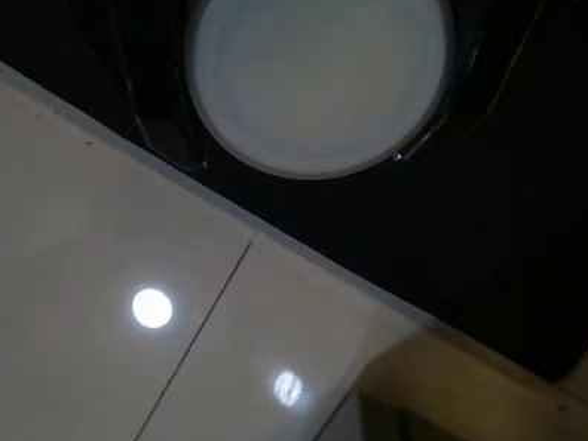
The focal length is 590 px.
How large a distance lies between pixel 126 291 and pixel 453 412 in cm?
47.2

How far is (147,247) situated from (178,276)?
0.057 metres

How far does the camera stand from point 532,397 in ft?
2.674

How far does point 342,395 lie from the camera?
811mm

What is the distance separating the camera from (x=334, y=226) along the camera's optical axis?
762mm

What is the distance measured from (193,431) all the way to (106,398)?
0.133m

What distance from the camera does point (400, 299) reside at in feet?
2.565

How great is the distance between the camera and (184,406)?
32.28 inches

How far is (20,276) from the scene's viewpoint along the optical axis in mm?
789

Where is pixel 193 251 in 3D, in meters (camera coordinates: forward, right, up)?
(0.775, -0.133, -0.041)

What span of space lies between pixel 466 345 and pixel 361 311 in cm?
14.7

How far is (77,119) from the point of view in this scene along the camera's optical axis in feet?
2.441

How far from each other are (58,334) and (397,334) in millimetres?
464

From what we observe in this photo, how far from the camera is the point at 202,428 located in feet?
2.710

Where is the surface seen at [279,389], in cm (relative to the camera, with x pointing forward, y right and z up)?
(81.2, -2.1, -23.2)

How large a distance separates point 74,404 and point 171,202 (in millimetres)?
329

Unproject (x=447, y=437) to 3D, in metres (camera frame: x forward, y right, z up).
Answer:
(0.784, 0.199, -0.282)

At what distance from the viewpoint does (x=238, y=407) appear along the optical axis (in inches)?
32.21
